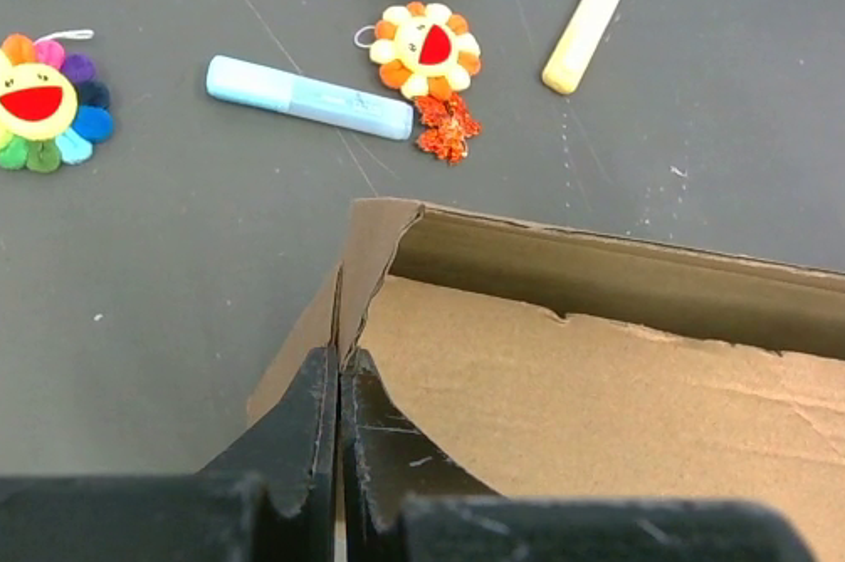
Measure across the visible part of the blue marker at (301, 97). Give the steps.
Real size ~ 11.9 cm
Endpoints: (207, 74), (412, 125)
Apparent size = sqrt((412 - 207)**2 + (125 - 74)**2) = 211 px
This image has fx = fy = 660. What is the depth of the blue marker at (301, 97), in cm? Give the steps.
Distance = focal length * real size / apparent size = 660 * 11.9 / 211 = 37.2 cm
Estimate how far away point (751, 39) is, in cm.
48.8
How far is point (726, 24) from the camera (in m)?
0.487
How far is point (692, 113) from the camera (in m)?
0.451
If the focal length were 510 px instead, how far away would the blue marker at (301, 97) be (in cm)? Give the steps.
Distance = focal length * real size / apparent size = 510 * 11.9 / 211 = 28.8 cm
